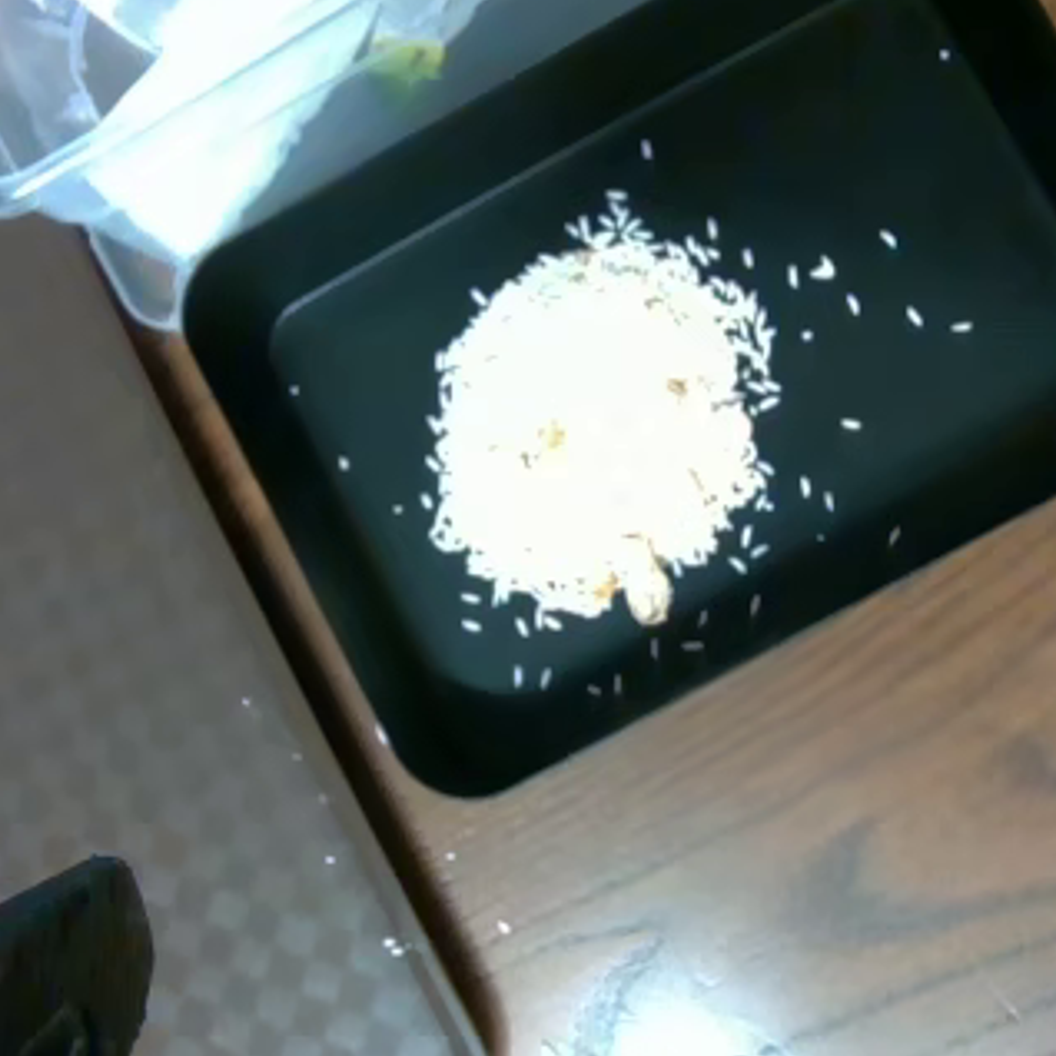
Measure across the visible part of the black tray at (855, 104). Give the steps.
Real span ≈ 19.3 cm
Edges: (554, 57), (846, 602)
Apparent span = sqrt((846 - 554)^2 + (602 - 57)^2) = 618 px
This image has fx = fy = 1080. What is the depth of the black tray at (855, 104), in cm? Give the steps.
Depth = focal length * real span / apparent span = 1080 * 19.3 / 618 = 33.7 cm
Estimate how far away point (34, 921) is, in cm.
8.3
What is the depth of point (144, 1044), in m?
0.356
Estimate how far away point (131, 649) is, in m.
0.361
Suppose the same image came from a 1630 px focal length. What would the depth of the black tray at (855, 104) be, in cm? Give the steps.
Depth = focal length * real span / apparent span = 1630 * 19.3 / 618 = 50.9 cm
